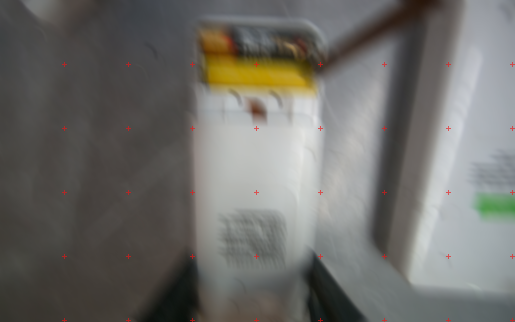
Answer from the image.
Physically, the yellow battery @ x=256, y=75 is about 37 mm in length.
